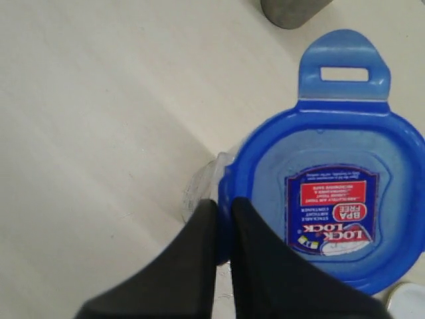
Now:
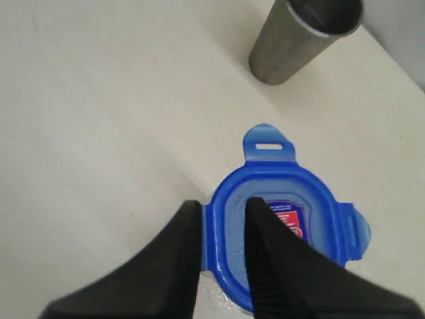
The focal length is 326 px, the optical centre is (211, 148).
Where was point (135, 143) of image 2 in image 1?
[132, 96]
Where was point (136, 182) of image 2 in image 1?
[134, 141]
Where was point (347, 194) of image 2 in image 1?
hidden
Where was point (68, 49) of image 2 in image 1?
out of view
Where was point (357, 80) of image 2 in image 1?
[382, 24]
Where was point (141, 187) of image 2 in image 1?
[141, 146]
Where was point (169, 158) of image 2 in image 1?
[171, 113]
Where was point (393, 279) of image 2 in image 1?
hidden
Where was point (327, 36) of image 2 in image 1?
out of view
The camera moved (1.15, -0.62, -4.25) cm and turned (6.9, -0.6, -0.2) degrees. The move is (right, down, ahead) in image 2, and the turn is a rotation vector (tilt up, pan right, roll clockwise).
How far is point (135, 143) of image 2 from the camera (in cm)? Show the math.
Match in image 1: (132, 96)
Lens distortion: small
Corrected for the turn = (132, 96) rotated by (-6.9, 0.6, 0.2) degrees = (137, 136)
Parallax in y = 136 - 143 = -7 px, too small to triangulate
Depth by eye ≈ 36.0 cm
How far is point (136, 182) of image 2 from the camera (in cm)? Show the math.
Match in image 1: (134, 141)
Lens distortion: small
Corrected for the turn = (134, 141) rotated by (-6.9, 0.6, 0.2) degrees = (137, 180)
Parallax in y = 180 - 182 = -2 px, too small to triangulate
Depth by eye ≈ 34.9 cm
